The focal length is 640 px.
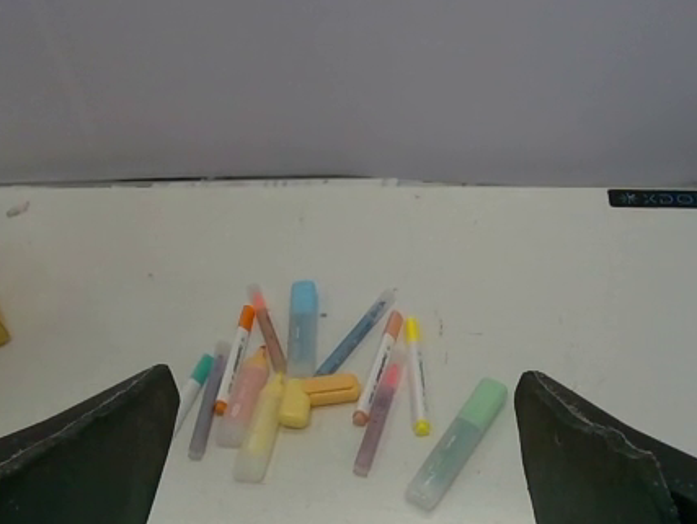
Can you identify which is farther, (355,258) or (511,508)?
(355,258)

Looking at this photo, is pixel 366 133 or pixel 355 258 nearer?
pixel 355 258

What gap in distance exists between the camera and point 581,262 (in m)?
0.611

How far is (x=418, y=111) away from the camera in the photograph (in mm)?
737

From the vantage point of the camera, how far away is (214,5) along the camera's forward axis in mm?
705

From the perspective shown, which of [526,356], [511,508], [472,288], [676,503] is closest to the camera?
[676,503]

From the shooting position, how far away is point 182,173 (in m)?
0.863

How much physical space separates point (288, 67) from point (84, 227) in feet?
1.003

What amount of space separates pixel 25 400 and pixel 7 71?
0.452 meters

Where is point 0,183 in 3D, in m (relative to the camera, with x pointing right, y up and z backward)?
(-0.498, 0.111, -0.940)

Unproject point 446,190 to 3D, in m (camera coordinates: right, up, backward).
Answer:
(0.112, 0.081, -0.735)

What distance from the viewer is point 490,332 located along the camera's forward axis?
1.823 ft

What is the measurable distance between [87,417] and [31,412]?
0.516 meters

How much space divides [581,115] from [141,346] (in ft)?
1.694

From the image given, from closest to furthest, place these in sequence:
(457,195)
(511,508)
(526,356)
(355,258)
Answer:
(511,508) → (526,356) → (355,258) → (457,195)

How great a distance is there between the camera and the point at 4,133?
0.879 meters

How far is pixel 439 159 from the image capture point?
0.770 meters

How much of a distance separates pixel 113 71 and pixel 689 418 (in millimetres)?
711

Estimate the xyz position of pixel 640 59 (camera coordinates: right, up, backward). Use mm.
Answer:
(294, 203, -648)

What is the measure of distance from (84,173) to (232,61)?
0.298 metres

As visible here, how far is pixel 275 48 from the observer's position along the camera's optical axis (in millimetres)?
722

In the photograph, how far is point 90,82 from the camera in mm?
800

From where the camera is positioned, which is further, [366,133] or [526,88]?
[366,133]
